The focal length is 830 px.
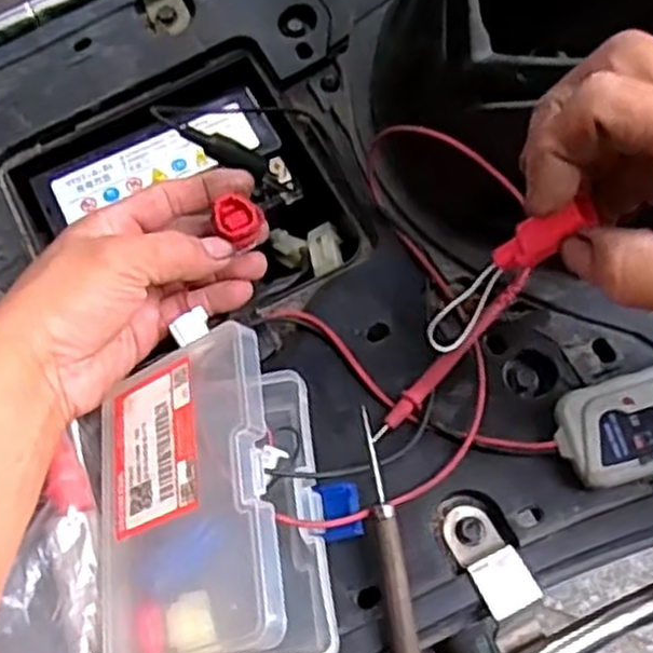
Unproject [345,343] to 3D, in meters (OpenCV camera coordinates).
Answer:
(0.010, 0.009, 0.421)

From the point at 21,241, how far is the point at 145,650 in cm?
23.6

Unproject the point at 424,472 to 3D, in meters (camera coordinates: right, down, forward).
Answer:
(0.046, 0.069, 0.395)

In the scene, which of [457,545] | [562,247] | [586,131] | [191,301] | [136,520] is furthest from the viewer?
[191,301]

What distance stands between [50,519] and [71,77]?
27.7 centimetres

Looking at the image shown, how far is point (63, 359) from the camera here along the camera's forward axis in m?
0.361

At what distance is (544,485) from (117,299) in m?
0.214

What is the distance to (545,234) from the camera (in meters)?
0.310

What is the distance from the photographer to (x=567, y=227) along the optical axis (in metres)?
0.303

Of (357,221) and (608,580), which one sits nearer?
(357,221)

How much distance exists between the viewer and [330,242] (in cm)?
47.8

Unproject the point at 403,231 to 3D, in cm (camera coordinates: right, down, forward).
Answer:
(4.0, -4.9, 44.2)

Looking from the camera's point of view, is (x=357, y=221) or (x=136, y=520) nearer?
(x=136, y=520)

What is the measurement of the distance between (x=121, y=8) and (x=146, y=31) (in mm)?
22

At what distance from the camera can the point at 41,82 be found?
19.85 inches

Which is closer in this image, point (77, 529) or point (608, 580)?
point (77, 529)

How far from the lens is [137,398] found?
0.375m

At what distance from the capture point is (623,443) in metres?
0.375

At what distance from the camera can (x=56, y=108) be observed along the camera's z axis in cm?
49.5

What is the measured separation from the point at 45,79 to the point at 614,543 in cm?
40.8

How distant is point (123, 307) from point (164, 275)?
2.5 centimetres

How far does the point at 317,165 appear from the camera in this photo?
1.553ft

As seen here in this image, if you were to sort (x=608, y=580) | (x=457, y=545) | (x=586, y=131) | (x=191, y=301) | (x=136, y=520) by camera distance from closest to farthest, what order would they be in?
(x=586, y=131)
(x=136, y=520)
(x=457, y=545)
(x=191, y=301)
(x=608, y=580)
